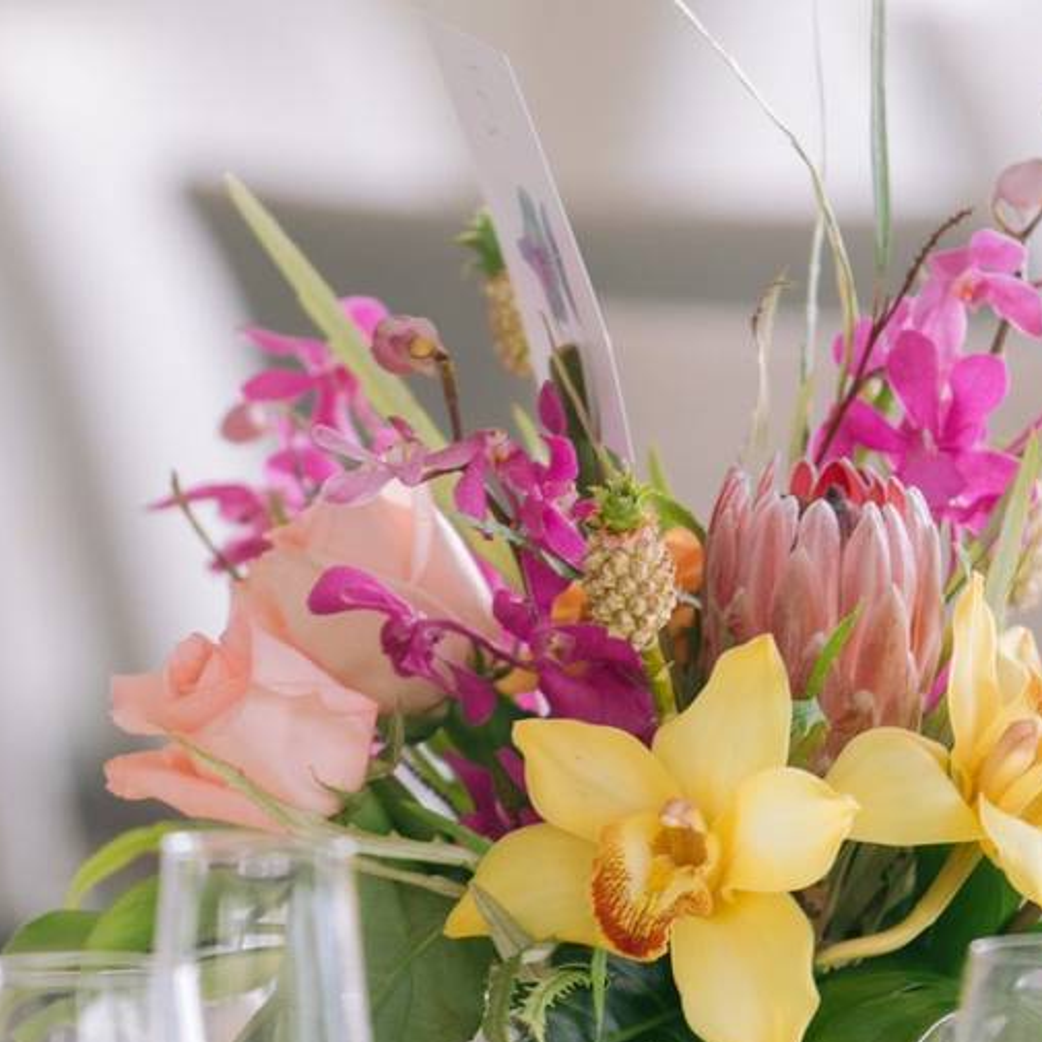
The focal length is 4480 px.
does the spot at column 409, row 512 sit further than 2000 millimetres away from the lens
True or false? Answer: false
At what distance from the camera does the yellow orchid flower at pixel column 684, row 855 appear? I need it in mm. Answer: approximately 1095 millimetres
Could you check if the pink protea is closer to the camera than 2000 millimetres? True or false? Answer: true
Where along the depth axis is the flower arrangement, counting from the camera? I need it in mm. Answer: approximately 1147 millimetres
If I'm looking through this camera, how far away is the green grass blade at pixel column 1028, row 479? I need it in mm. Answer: approximately 1143 millimetres
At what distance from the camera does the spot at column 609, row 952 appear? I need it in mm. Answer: approximately 1104 millimetres
